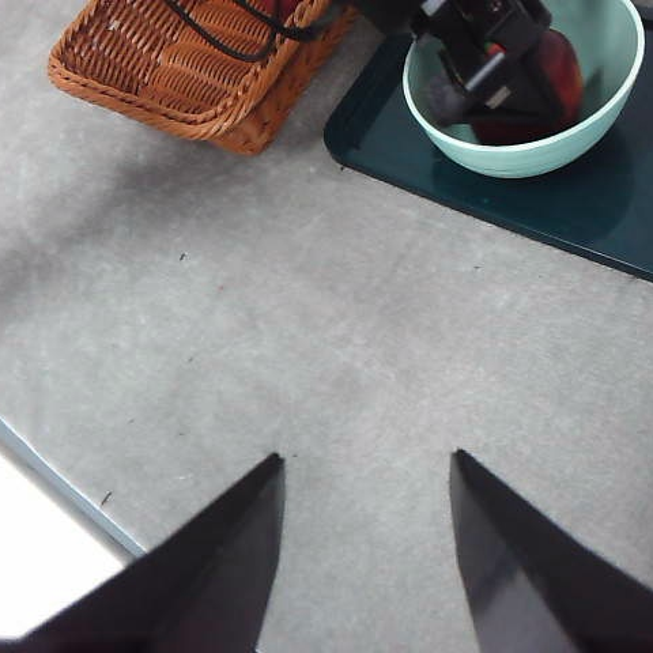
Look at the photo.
remaining fingertip advance to the mint-green bowl at (603, 27)?

25.5 centimeters.

Give me the side offset to the mint-green bowl at (603, 27), measured from the fingertips.

Right 12.5 centimeters.

